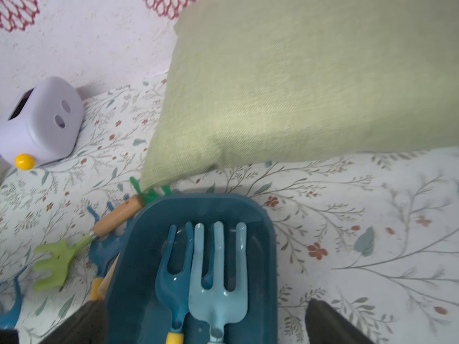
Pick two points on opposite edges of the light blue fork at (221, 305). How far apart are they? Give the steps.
Physical size ≈ 6.1 cm
Edges: (188, 305), (247, 305)
Size in the image = 247 - 188 = 59 px
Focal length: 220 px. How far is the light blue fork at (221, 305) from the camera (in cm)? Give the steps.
Depth = focal length * physical size / size in the image = 220 * 6.1 / 59 = 22.7 cm
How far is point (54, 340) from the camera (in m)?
0.07
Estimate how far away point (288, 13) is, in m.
0.25
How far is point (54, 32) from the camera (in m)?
0.51
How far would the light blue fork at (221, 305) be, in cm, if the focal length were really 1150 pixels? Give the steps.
Depth = focal length * physical size / size in the image = 1150 * 6.1 / 59 = 118.9 cm
